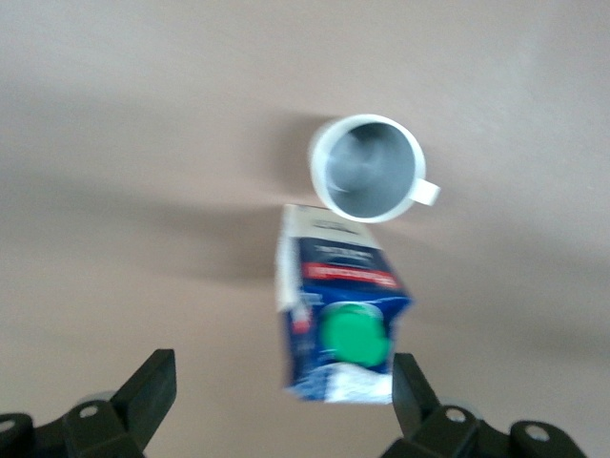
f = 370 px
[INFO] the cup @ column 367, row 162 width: 3.4 inches.
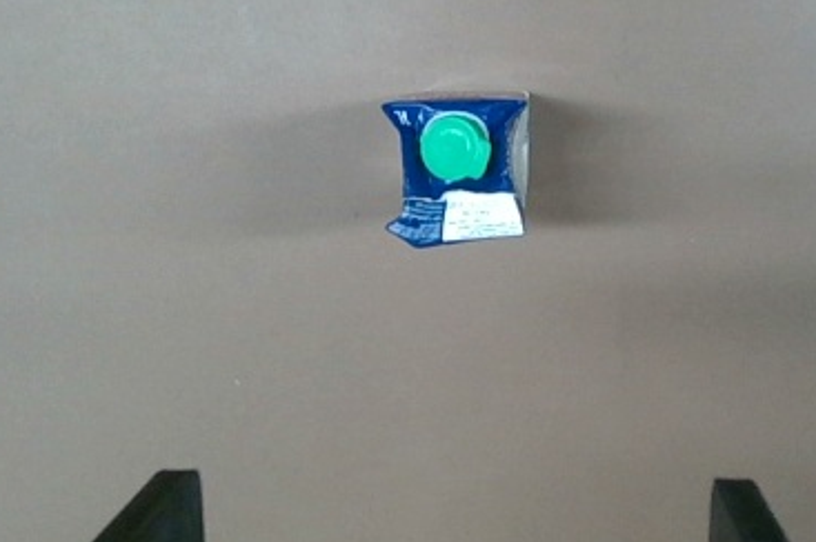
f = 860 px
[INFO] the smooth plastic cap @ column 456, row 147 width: 1.3 inches.
